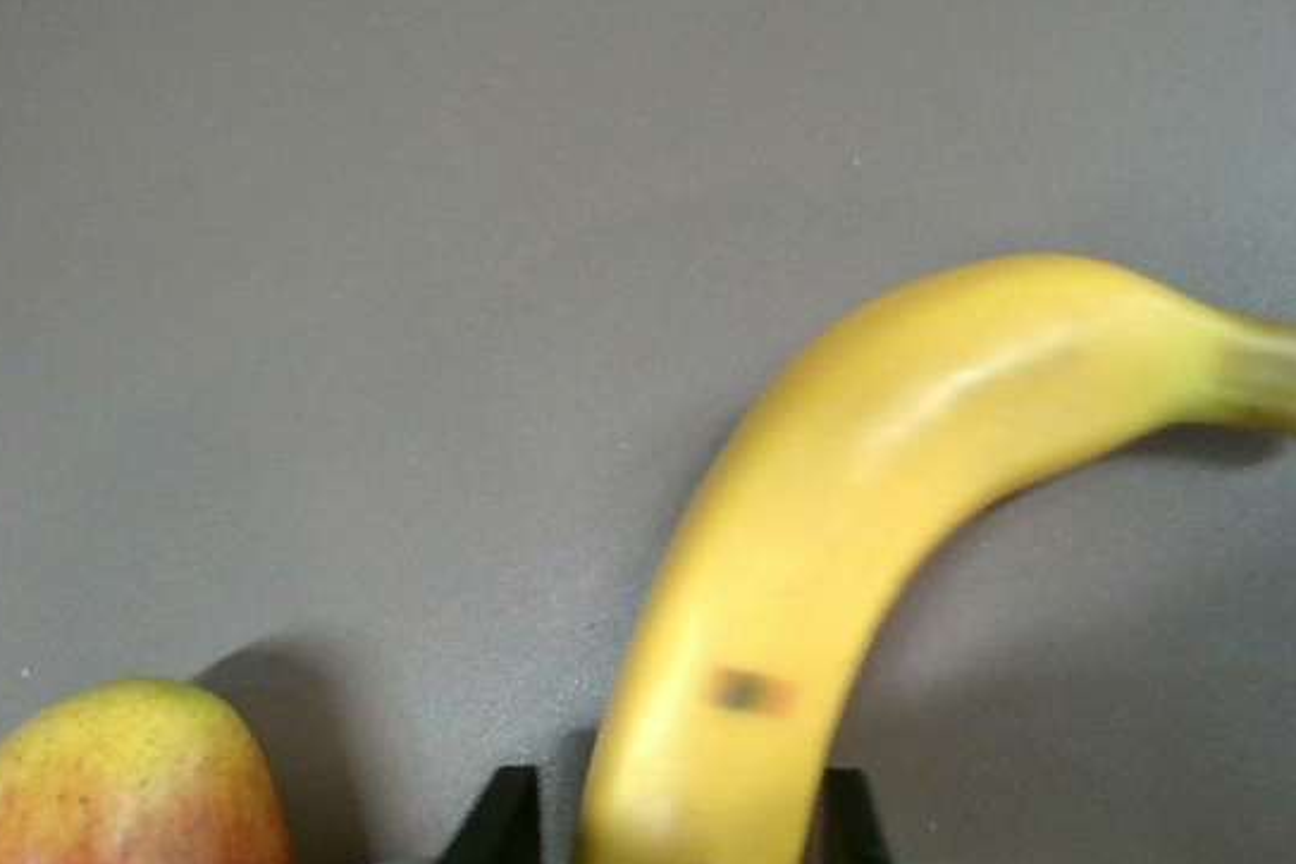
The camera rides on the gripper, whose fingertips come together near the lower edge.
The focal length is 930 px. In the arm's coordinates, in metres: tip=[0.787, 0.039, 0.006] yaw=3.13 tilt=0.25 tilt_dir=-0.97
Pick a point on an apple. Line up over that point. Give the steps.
Apple: pixel (125, 810)
Where the gripper would land: (677, 849)
Gap right in the image ≈ -0.080 m
Gap up in the image ≈ 0.012 m
Image right, in the arm's axes = (cos(yaw), sin(yaw)) = (cos(3.13), sin(3.13)) = (-1.000, 0.012)
Image up, in the arm's axes = (-sin(yaw), cos(yaw)) = (-0.012, -1.000)
Move = gap right × image right + gap up × image up = -0.080 × (-1.000, 0.012) + 0.012 × (-0.012, -1.000) = (0.080, -0.013) m
Goal = tip + move = (0.787, 0.039) + (0.080, -0.013) = (0.867, 0.026) m
Distance to move = √(0.080² + (-0.013)²) = 0.081 m
Lined up before moving (within 0.02 m)? 0.081 ≥ 0.02, so no
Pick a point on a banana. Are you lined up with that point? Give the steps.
Banana: pixel (979, 380)
Where the gripper would land: (677, 849)
Gap right in the image ≈ 0.053 m
Gap up in the image ≈ 0.076 m
Image right, in the arm's axes = (cos(yaw), sin(yaw)) = (cos(3.13), sin(3.13)) = (-1.000, 0.012)
Image up, in the arm's axes = (-sin(yaw), cos(yaw)) = (-0.012, -1.000)
Move = gap right × image right + gap up × image up = 0.053 × (-1.000, 0.012) + 0.076 × (-0.012, -1.000) = (-0.054, -0.075) m
Goal = tip + move = (0.787, 0.039) + (-0.054, -0.075) = (0.733, -0.036) m
Distance to move = √((-0.054)² + (-0.075)²) = 0.092 m
Lined up (within 0.02 m)? 0.092 ≥ 0.02, so no
